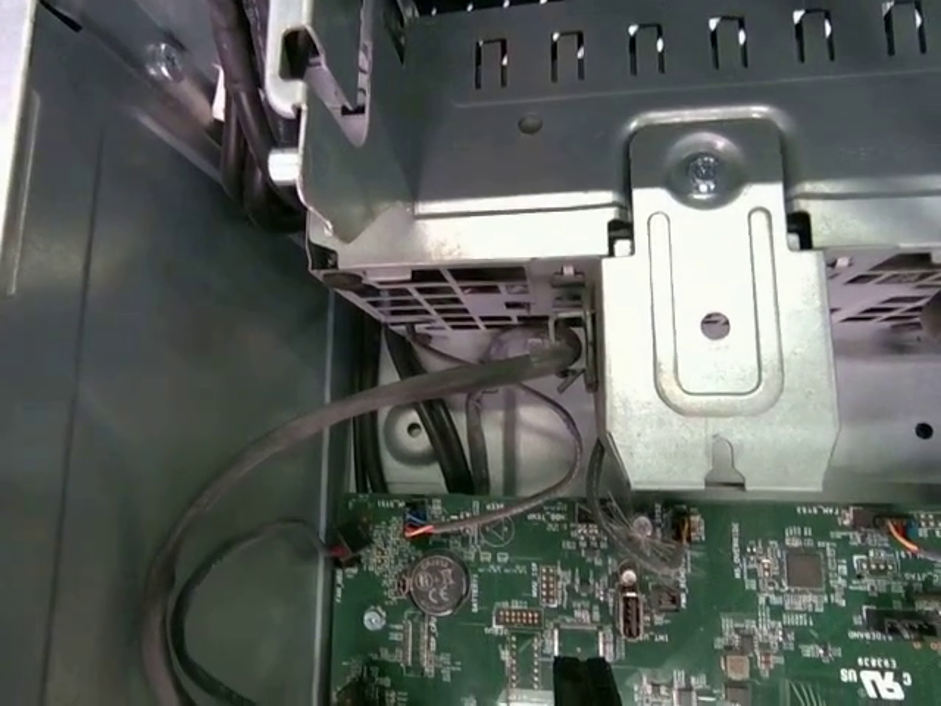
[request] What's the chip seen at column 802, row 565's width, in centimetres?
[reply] About 1.2 cm
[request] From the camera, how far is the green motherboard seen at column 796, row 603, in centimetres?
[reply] About 18.9 cm
